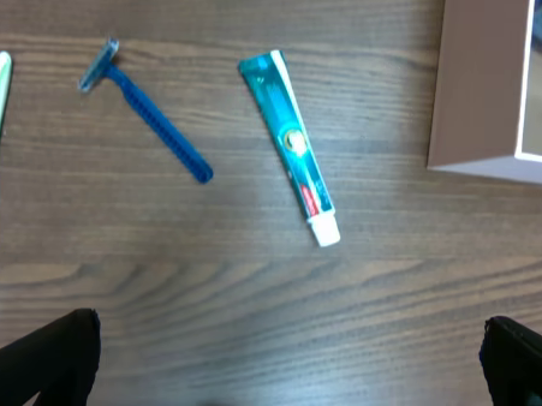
If this image had been mistakenly mirrored left-to-right, on which side of the toothpaste tube at (263, 69) would the blue razor at (101, 70) appear, left or right?
1) right
2) left
Answer: 1
If something were placed exactly halfway between the toothpaste tube at (263, 69) and the blue razor at (101, 70), would it appear to the right of the toothpaste tube at (263, 69)?
1) yes
2) no
Answer: 2
